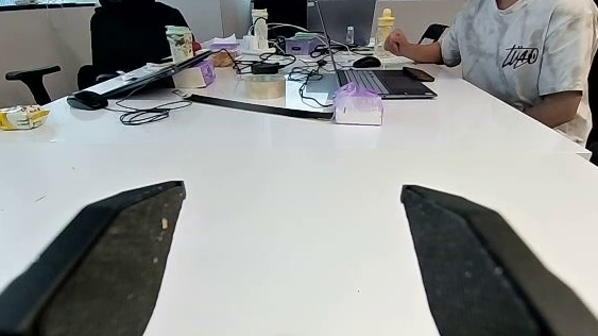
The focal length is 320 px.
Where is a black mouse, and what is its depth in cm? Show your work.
Pixel: (88, 101)
Edges: (67, 100), (106, 100)
Size in pixels = 106 − 67 = 39 px
Real size ≈ 9.3 cm
Distance from the camera = focal length × real size / size in pixels = 320 × 9.3 / 39 = 76.3 cm
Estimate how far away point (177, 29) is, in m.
1.063
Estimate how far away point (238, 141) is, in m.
0.581
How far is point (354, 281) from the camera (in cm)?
29.5
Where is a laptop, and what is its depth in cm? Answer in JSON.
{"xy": [390, 85], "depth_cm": 86.7}
